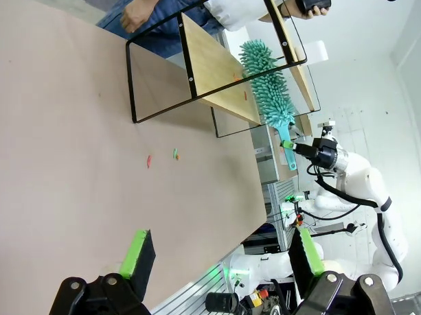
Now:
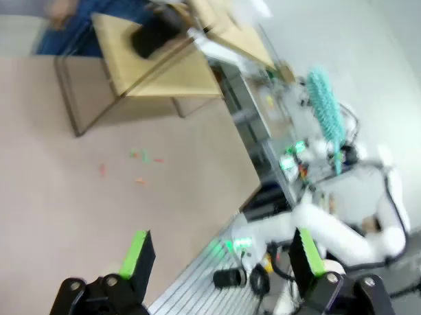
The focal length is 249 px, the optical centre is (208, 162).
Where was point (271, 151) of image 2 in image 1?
[275, 194]
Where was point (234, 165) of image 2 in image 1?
[249, 195]
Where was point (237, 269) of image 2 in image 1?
[231, 295]
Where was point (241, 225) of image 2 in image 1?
[240, 255]
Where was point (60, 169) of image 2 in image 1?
[111, 147]
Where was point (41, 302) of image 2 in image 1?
[57, 274]
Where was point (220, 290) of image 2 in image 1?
[209, 312]
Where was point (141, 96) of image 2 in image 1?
[210, 103]
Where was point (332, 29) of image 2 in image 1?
[355, 92]
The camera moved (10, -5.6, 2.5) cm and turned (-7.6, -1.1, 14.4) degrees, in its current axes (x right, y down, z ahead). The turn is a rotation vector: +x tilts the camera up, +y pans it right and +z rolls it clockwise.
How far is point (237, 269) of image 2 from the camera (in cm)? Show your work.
Match in image 1: (231, 295)
Lens distortion: too large to triangulate
Estimated depth ≈ 85.8 cm
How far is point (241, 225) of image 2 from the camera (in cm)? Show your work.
Match in image 1: (240, 255)
Lens distortion: too large to triangulate
Estimated depth ≈ 105.3 cm
